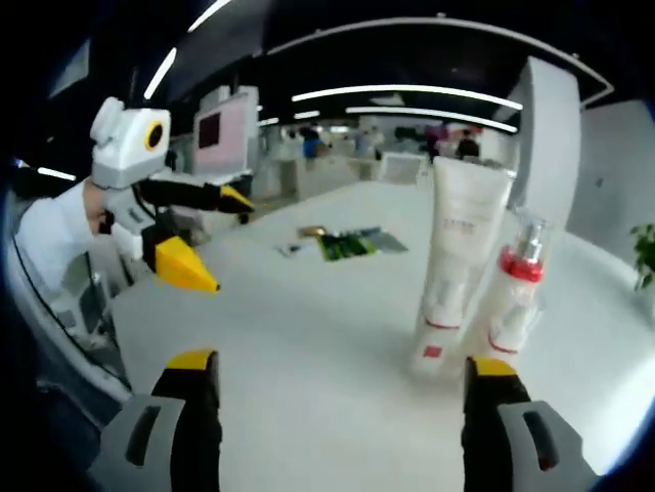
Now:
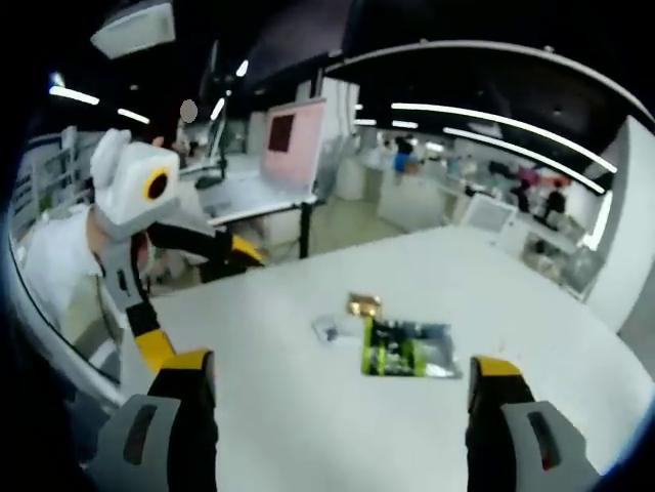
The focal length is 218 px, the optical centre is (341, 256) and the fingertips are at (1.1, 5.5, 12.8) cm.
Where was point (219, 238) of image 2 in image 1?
[207, 188]
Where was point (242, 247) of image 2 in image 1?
[230, 192]
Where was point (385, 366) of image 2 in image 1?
[343, 253]
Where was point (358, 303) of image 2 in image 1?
[307, 230]
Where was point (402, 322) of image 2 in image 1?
[345, 232]
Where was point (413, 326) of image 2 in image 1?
[355, 232]
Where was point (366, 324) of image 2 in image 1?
[318, 239]
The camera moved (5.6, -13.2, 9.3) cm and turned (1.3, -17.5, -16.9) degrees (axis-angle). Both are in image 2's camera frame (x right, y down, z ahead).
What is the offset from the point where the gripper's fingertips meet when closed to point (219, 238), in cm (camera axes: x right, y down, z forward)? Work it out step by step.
Same point in image 1: (207, 188)
Lens distortion: too large to triangulate
Depth by eye ≈ 20.2 cm
Right of the camera ≈ -12.7 cm
Down from the camera ≈ -1.9 cm
From the fingertips = (right, down, depth) - fingertips = (-12.7, -1.9, 20.2) - (1.1, 5.5, 12.8) = (-13.8, -7.4, 7.4) cm
If I closed now, would that point be between the fingertips? no
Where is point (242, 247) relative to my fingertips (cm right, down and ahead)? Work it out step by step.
Same point in image 1: (230, 192)
Lens distortion: too large to triangulate
Depth by eye ≈ 22.0 cm
Right of the camera ≈ -10.8 cm
Down from the camera ≈ -1.0 cm
From the fingertips = (right, down, depth) - fingertips = (-10.8, -1.0, 22.0) - (1.1, 5.5, 12.8) = (-11.9, -6.5, 9.2) cm
If I closed now, would that point be between the fingertips? no
